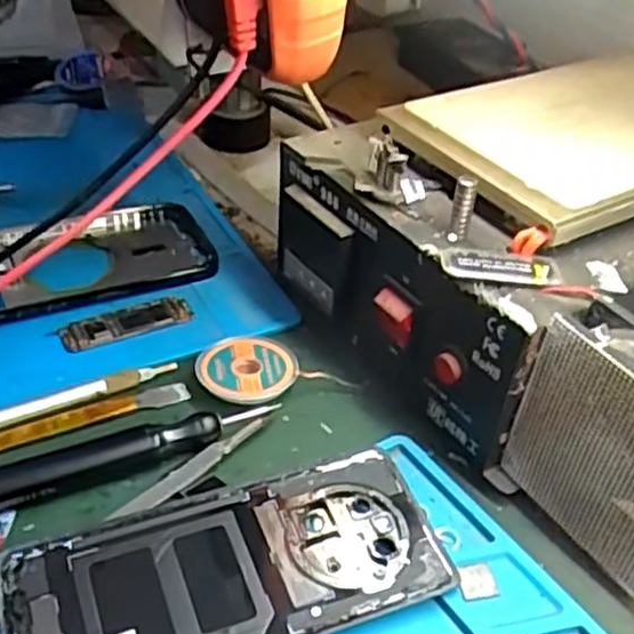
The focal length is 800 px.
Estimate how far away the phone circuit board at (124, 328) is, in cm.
39.3
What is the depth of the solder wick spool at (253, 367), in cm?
36.9
